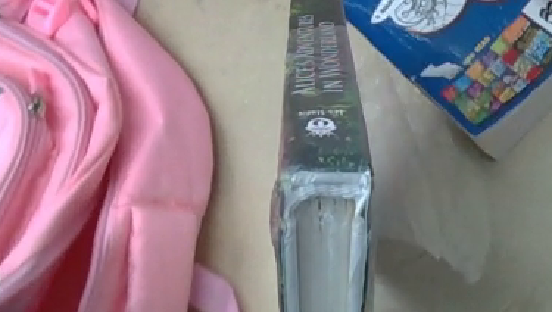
Which object has the greater depth, pixel (536, 100) or pixel (136, 21)? Reply in plain English.
For pixel (536, 100) versus pixel (136, 21), the deeper object is pixel (136, 21).
Which object has the greater depth, pixel (521, 196) or pixel (96, 268)? Reply in plain English.
For pixel (521, 196) versus pixel (96, 268), the deeper object is pixel (96, 268).
How much is the distance from pixel (521, 196) to pixel (465, 165)? Measure in millimeters. No need to be exact. Reply in plain English.
The segment joining pixel (521, 196) and pixel (465, 165) has a length of 33 millimeters.
Using depth, how far is pixel (536, 100) from pixel (136, 21)? Measure in millimeters. No need to be exact. Reply in plain English.
As the crow flies, pixel (536, 100) to pixel (136, 21) is 287 millimeters.
Calculate the distance from pixel (396, 239) to pixel (504, 212). Measure in millimeters. No need to be exact. Reply in plain English.
Pixel (504, 212) lies at a distance from pixel (396, 239) of about 58 millimeters.
Estimate depth: pixel (396, 239). Measure in millimeters. No need to be exact. Reply in plain English.
Relative to the camera, pixel (396, 239) sits at a depth of 327 millimeters.
How far into the scene is pixel (465, 165), counting from the camera? Measure in millimeters. No need to be exact. Reply in plain English.
Pixel (465, 165) appears at a camera distance of 313 millimeters.
